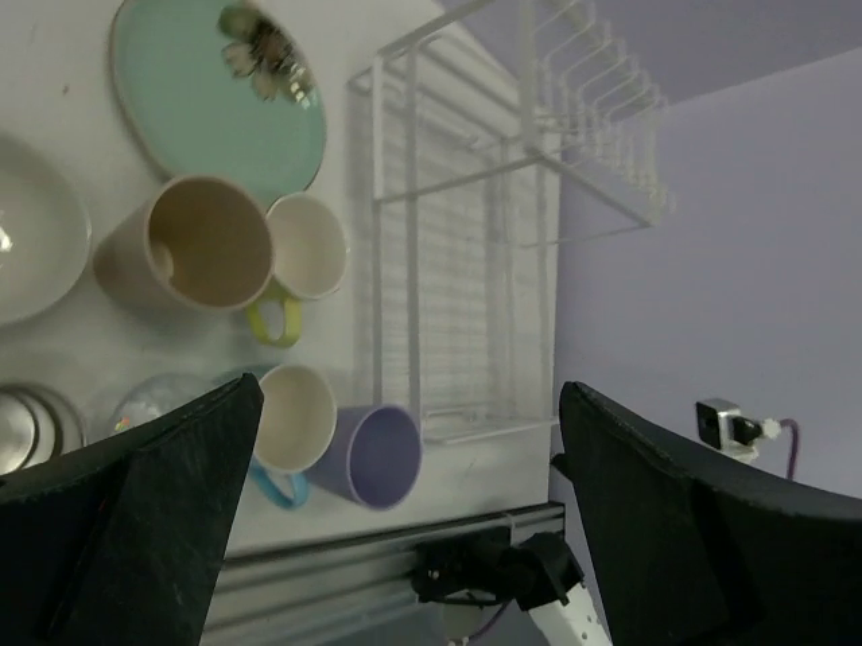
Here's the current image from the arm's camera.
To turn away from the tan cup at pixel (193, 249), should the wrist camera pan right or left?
right
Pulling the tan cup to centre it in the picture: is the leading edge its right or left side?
right
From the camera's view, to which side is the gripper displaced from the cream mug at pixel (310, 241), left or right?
right
